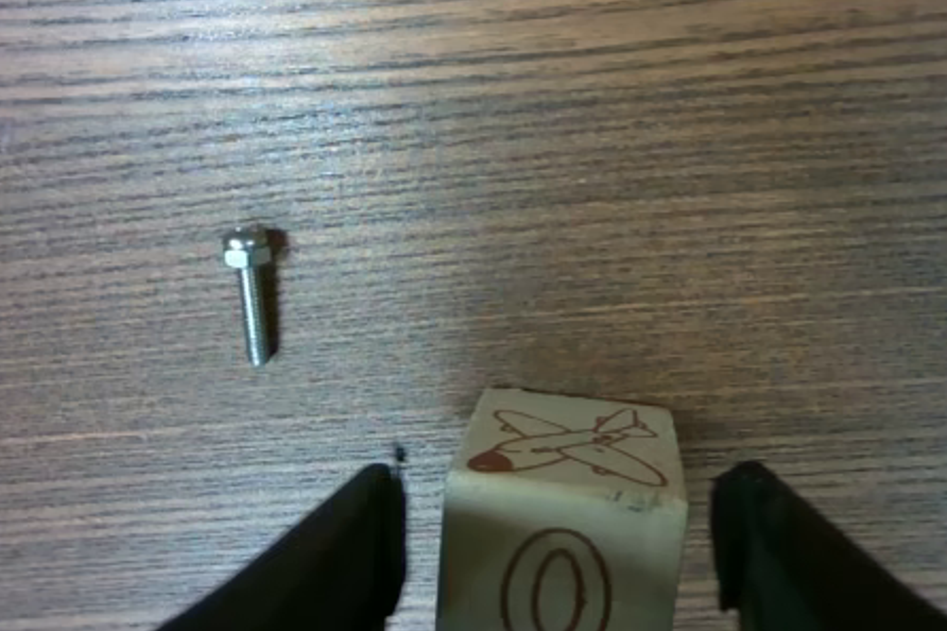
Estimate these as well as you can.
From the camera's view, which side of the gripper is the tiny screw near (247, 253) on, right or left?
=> Left
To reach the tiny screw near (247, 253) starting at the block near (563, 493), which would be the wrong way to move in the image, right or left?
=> Right
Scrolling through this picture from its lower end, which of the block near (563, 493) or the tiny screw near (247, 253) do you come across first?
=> The block
